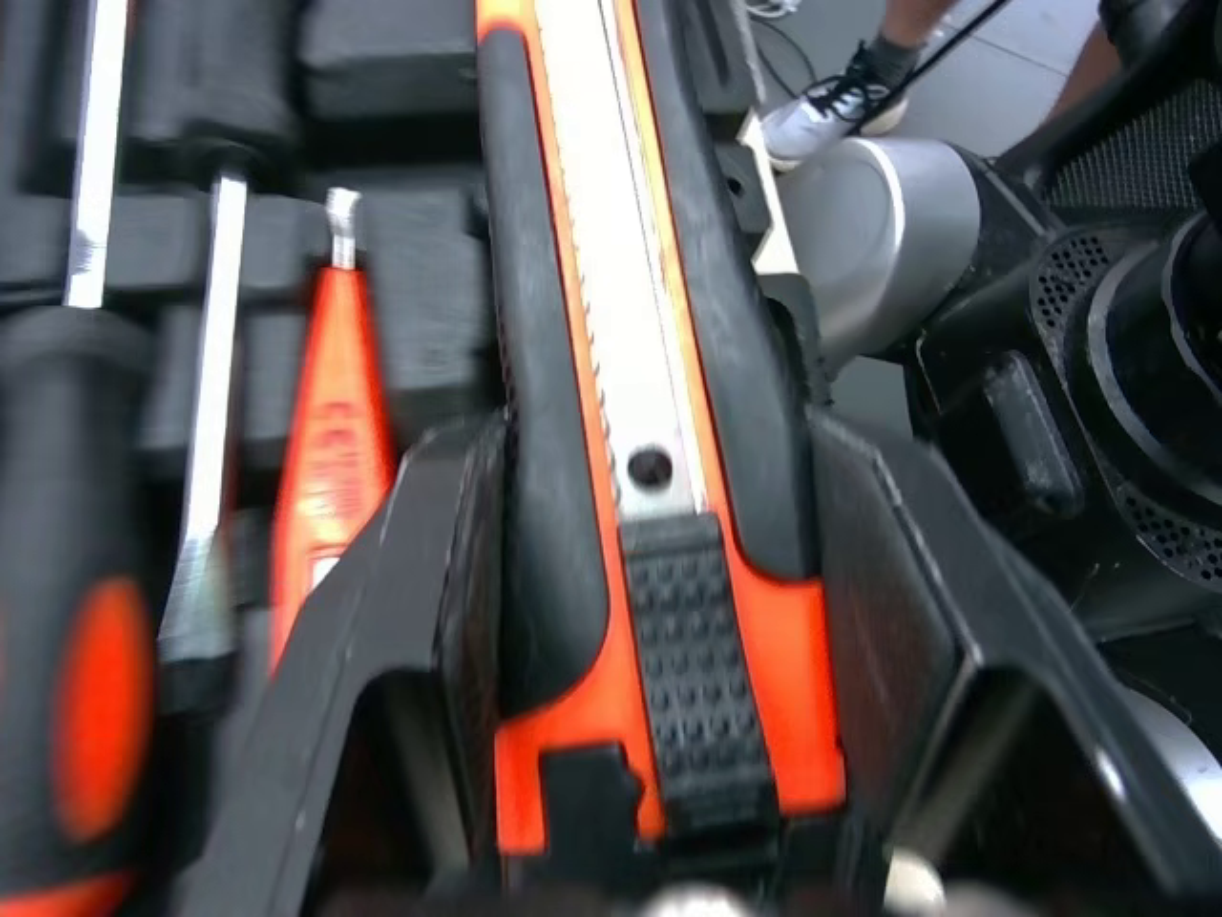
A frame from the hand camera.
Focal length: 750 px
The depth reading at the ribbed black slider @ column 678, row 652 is 0.082 m.
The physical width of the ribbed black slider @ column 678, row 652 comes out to 0.011 m.
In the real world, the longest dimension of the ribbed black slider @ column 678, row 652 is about 0.034 m.
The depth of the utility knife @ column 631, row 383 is 0.098 m.
